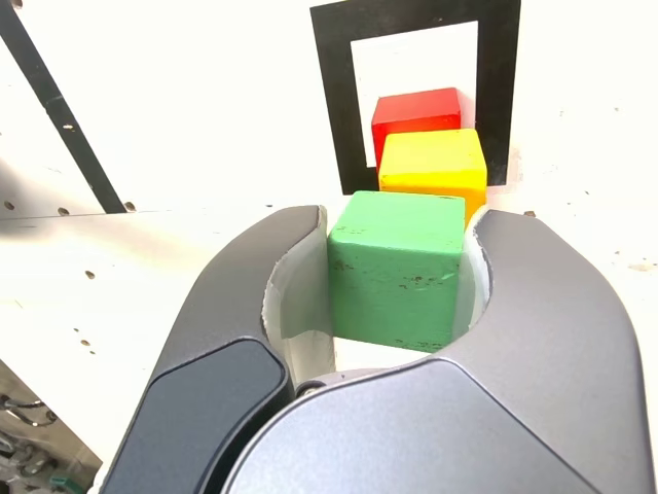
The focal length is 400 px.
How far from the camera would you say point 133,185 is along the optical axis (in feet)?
0.95

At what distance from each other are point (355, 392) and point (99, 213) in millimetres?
316

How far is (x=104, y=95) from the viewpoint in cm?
25.0

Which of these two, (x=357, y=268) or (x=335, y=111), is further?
(x=335, y=111)

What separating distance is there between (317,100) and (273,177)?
59 millimetres

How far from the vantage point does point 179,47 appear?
0.732 feet

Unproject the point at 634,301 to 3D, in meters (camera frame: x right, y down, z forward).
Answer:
(0.204, 0.035, 0.262)

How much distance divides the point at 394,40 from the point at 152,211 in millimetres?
207

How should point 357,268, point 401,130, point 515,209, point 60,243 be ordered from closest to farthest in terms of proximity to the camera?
point 357,268 < point 401,130 < point 515,209 < point 60,243

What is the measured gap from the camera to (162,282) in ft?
1.14

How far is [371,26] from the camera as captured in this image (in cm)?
19.8

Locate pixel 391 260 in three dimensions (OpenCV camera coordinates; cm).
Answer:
(1.8, 0.4, 10.9)

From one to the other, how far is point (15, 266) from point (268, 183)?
28.3 centimetres

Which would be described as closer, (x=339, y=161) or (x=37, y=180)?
(x=339, y=161)

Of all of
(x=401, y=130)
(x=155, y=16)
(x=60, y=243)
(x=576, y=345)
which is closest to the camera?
(x=576, y=345)

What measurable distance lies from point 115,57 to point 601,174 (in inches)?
11.22

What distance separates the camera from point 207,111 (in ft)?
0.80

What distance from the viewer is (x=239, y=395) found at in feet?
0.21

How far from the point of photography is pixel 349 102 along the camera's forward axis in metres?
0.22

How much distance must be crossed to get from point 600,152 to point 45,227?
0.40 metres

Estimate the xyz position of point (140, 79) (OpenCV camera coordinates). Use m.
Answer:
(-0.111, -0.101, 0.239)

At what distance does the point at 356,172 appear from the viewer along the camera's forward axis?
0.814ft

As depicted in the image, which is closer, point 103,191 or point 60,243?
point 103,191
